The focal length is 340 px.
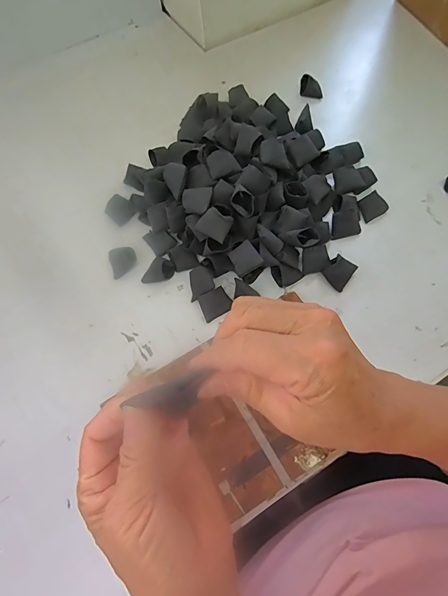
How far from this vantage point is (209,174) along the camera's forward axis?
1.495 feet

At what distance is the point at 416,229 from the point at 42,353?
0.535 meters

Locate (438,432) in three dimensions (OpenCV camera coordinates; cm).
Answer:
(12.2, 7.7, 19.6)

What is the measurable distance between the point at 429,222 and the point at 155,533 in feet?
1.696

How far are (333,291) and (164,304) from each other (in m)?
0.223

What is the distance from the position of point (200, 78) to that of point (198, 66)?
37mm

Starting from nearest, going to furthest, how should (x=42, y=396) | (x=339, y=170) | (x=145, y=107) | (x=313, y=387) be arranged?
(x=313, y=387) → (x=42, y=396) → (x=339, y=170) → (x=145, y=107)

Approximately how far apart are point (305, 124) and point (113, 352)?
46.5 centimetres

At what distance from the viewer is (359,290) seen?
45.8 cm

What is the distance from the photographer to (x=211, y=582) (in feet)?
0.570

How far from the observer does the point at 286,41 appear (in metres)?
0.693

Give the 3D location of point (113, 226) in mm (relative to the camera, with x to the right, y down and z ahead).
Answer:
(-165, -107, 512)

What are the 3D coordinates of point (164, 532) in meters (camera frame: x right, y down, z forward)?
(-0.029, 0.113, 0.165)

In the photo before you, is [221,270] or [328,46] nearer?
[221,270]

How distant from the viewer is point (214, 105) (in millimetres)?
571

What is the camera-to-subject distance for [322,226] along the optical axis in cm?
48.0

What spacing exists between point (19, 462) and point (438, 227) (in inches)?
24.30

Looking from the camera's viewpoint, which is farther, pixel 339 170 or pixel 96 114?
pixel 96 114

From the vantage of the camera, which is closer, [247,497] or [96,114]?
[247,497]

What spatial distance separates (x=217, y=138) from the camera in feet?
1.705

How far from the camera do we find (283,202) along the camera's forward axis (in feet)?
1.516

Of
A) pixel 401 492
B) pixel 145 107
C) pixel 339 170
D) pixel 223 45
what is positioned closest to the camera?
pixel 401 492

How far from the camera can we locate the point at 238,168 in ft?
1.500
